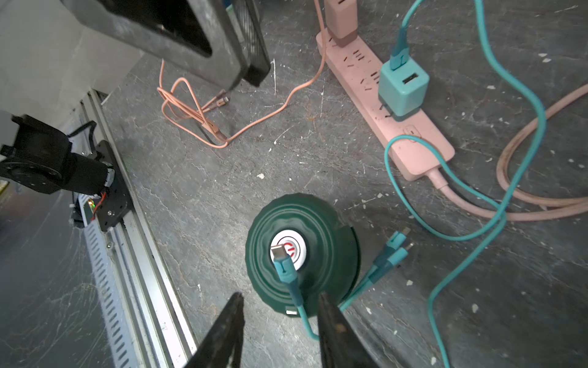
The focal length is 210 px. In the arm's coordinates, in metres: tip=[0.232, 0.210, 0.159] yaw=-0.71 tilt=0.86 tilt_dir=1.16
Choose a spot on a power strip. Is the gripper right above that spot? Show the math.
Power strip: at (369, 98)
Spot straight below the gripper: (299, 294)
Error right in the image ≈ 0.064 m
Error up in the image ≈ 0.186 m
Image right, in the arm's axes = (cos(yaw), sin(yaw)) = (cos(-0.71), sin(-0.71)) = (0.758, -0.652)
Image up, in the arm's axes = (-sin(yaw), cos(yaw)) = (0.652, 0.758)
Move = error right × image right + error up × image up = 0.064 × (0.758, -0.652) + 0.186 × (0.652, 0.758) = (0.170, 0.099) m
Target = tip + move = (0.232, 0.210) + (0.170, 0.099) = (0.402, 0.309) m
Distance to move = √(0.170² + 0.099²) = 0.197 m
Lined up (within 0.02 m)? 0.197 ≥ 0.02, so no
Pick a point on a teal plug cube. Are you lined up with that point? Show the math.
Teal plug cube: at (402, 85)
Spot straight below the gripper: (299, 294)
Error right in the image ≈ 0.087 m
Error up in the image ≈ 0.158 m
Image right, in the arm's axes = (cos(yaw), sin(yaw)) = (cos(-0.71), sin(-0.71)) = (0.758, -0.652)
Image up, in the arm's axes = (-sin(yaw), cos(yaw)) = (0.652, 0.758)
Move = error right × image right + error up × image up = 0.087 × (0.758, -0.652) + 0.158 × (0.652, 0.758) = (0.169, 0.063) m
Target = tip + move = (0.232, 0.210) + (0.169, 0.063) = (0.401, 0.273) m
Distance to move = √(0.169² + 0.063²) = 0.180 m
Lined up (within 0.02 m)? 0.180 ≥ 0.02, so no
